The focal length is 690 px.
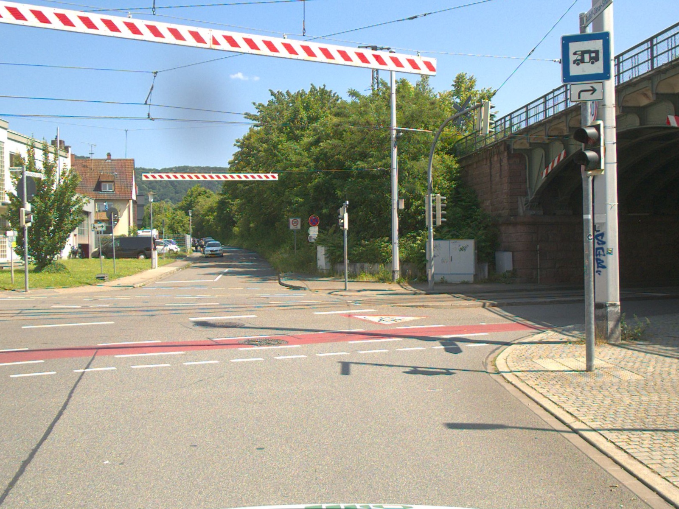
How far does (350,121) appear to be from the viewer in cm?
3076

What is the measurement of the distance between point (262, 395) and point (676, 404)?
13.9ft

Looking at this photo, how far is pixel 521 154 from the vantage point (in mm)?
29438

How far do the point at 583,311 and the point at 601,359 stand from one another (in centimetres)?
800

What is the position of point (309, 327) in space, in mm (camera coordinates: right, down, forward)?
(-596, 1373, 13527)

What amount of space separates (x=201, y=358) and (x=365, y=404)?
3.71 m

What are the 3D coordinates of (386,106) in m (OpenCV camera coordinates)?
(2.43, -7.26, 35.25)

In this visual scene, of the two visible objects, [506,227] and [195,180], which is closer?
[195,180]

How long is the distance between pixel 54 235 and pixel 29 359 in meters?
23.9

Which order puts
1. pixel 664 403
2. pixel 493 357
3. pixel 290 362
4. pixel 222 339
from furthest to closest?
pixel 222 339
pixel 493 357
pixel 290 362
pixel 664 403

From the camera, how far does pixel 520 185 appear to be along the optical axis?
29.5 m

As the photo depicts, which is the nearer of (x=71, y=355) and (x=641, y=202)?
(x=71, y=355)

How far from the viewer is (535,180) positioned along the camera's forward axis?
28554 millimetres

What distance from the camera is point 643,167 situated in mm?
28802

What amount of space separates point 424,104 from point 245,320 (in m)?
18.7

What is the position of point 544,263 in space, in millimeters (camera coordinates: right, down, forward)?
(8563, 353, 28871)

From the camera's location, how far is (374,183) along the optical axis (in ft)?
107

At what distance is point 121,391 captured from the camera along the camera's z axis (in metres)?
7.53

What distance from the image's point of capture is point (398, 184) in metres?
31.0

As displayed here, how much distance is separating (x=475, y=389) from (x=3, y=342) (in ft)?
26.3

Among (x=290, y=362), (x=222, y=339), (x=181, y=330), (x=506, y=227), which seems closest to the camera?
(x=290, y=362)

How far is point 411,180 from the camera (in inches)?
1223

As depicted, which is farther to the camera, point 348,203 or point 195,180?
point 348,203
